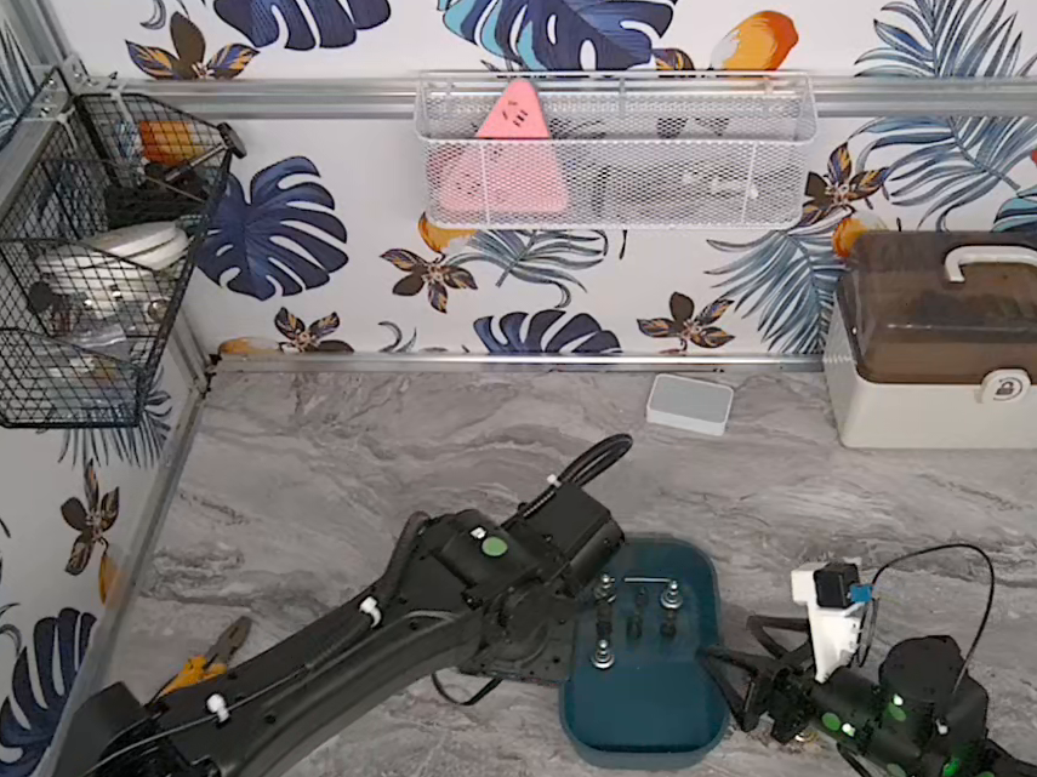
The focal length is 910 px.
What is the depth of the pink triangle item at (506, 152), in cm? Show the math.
Actual size ≈ 12.3 cm
Edge pixels: (506, 89), (506, 215)
Size in the image = 215 - 89 = 126 px
Depth = focal length * actual size / size in the image = 910 * 12.3 / 126 = 88.8 cm
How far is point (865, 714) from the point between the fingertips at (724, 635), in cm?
14.8
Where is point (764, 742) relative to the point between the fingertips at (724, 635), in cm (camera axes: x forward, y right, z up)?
9.5, 5.5, -12.6
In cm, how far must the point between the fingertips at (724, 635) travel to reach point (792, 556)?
26.0
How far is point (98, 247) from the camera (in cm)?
80.1
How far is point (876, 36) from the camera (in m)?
0.918
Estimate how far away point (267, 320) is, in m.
1.215
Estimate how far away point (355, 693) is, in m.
0.497
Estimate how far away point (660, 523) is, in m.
1.090
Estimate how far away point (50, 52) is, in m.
0.897
